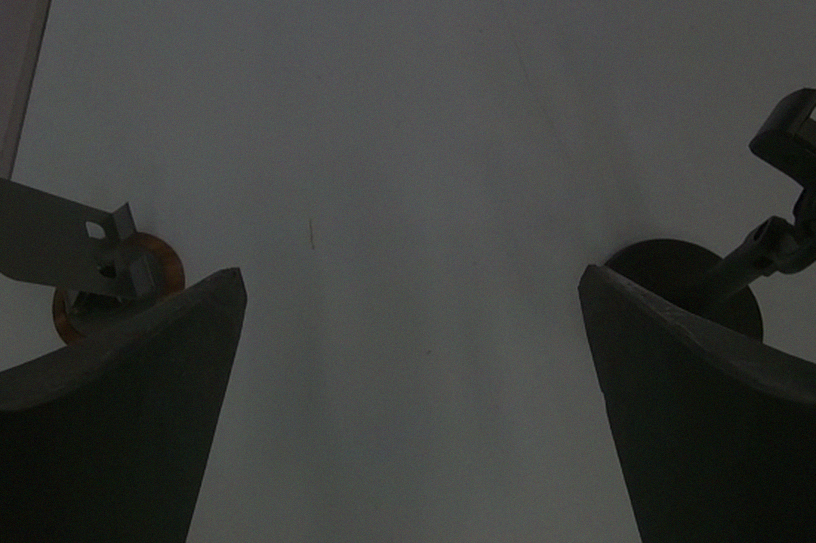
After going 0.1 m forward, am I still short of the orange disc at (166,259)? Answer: yes
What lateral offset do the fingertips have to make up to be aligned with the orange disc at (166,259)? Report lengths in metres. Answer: 0.18 to the left
